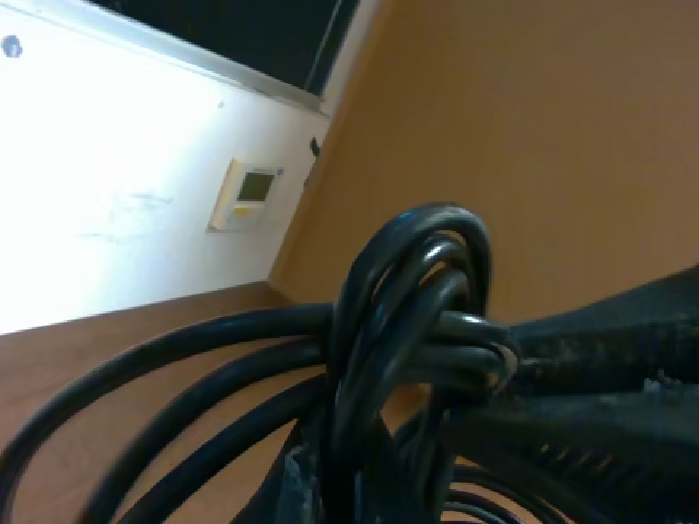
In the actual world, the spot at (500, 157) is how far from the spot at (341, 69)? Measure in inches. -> 14.2
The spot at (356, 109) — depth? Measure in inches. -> 36.0
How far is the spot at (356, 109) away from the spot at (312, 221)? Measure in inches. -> 9.4
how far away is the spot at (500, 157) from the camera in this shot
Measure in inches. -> 31.3
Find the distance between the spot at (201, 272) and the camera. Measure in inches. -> 32.7
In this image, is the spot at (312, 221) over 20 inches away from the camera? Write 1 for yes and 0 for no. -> 1
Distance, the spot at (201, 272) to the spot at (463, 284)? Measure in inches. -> 30.8
